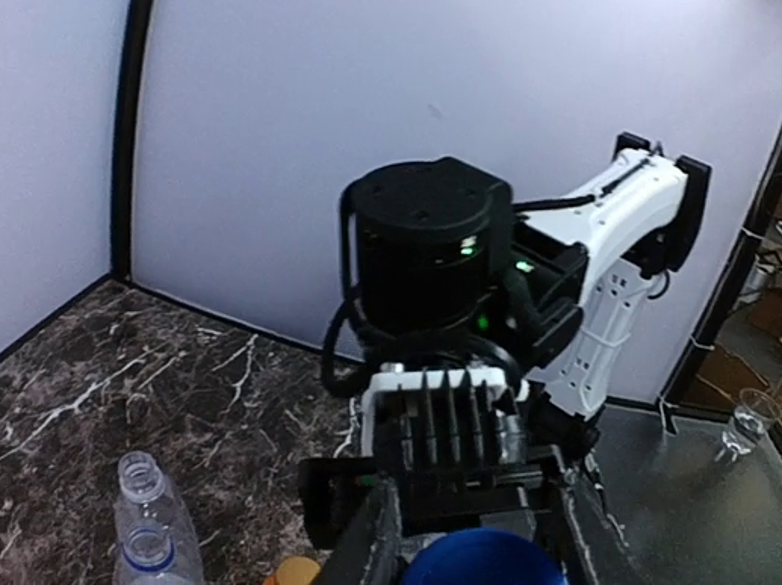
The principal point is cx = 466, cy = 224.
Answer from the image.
vector from the fingertips to the bottle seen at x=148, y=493, camera axes (x forward, y right, z down), in cm? (17.3, -21.2, 12.3)
